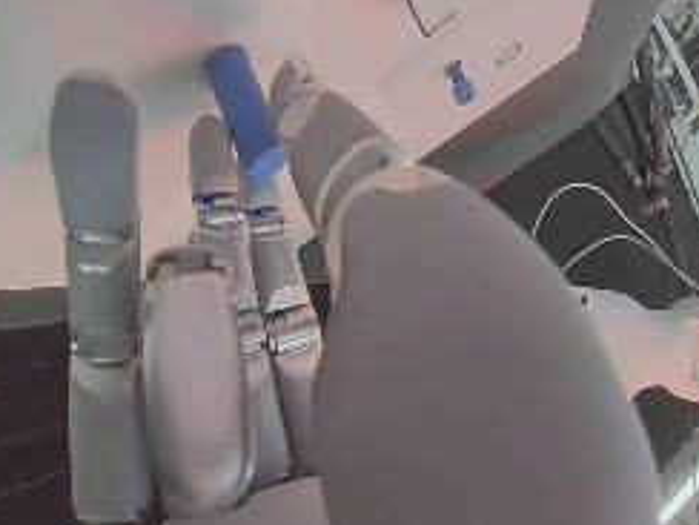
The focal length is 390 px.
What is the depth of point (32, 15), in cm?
8.0
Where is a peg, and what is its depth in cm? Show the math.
Pixel: (244, 116)
Edge pixels: (221, 50), (271, 175)
Size in the image = √((271 − 221)² + (175 − 50)²) = 135 px
True size ≈ 4.3 cm
Distance from the camera = focal length × true size / size in the image = 390 × 4.3 / 135 = 12.4 cm
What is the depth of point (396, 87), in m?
0.23
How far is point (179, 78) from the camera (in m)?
0.14
